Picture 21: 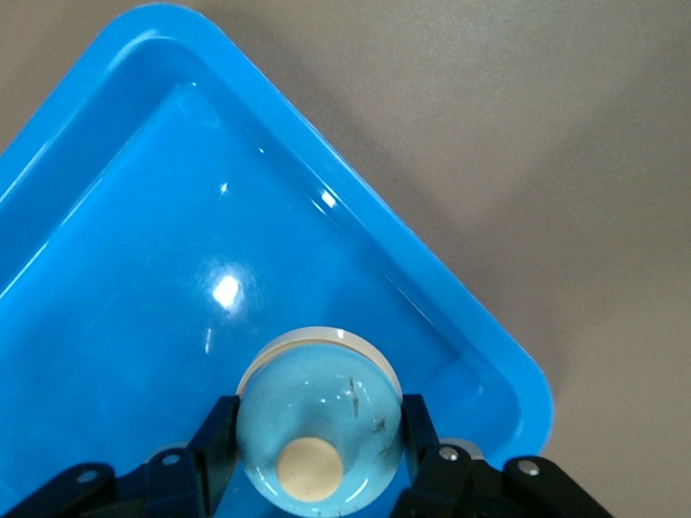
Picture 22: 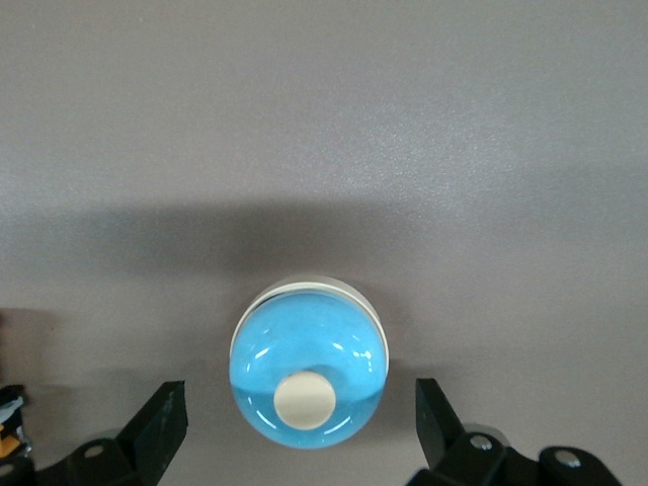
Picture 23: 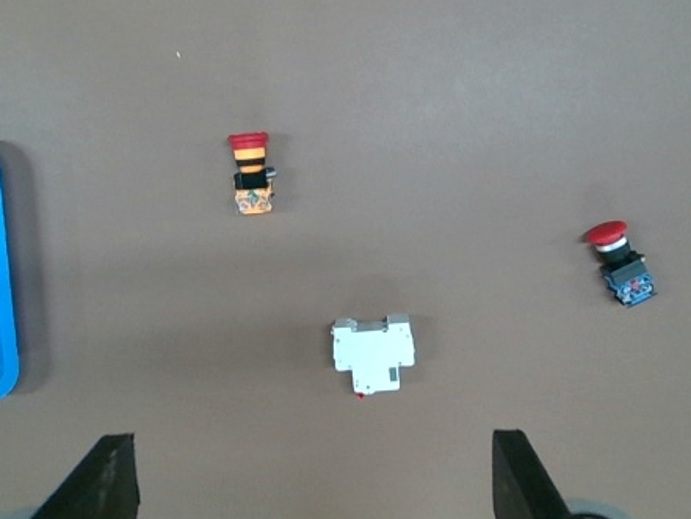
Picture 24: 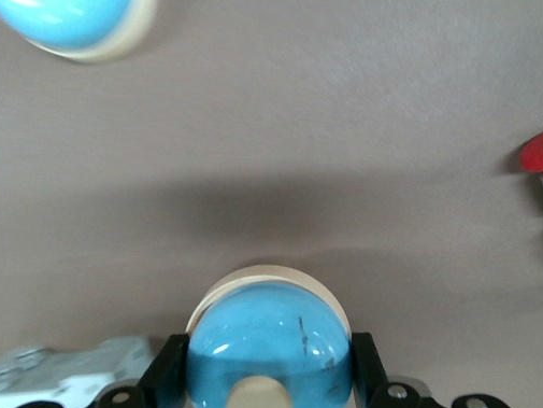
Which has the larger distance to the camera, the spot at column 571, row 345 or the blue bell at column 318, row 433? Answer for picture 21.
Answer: The spot at column 571, row 345.
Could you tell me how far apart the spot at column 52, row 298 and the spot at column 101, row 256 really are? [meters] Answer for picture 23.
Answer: 0.07 metres.
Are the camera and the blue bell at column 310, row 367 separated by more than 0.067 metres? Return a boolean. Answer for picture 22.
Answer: True
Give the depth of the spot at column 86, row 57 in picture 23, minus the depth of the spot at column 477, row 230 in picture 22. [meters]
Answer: 0.43 metres.
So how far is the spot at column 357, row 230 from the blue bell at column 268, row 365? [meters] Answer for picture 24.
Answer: 0.08 metres.
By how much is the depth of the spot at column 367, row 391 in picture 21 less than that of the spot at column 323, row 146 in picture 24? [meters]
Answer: 0.05 metres.
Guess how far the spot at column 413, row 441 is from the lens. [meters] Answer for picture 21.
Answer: 0.13 metres.
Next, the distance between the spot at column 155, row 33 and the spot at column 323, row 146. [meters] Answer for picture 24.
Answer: 0.09 metres.
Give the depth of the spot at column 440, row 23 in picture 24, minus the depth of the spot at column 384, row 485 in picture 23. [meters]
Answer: -0.48 metres.
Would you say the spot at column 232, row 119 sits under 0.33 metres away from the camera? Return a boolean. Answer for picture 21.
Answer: True
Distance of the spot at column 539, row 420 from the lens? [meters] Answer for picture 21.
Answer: 0.19 metres.
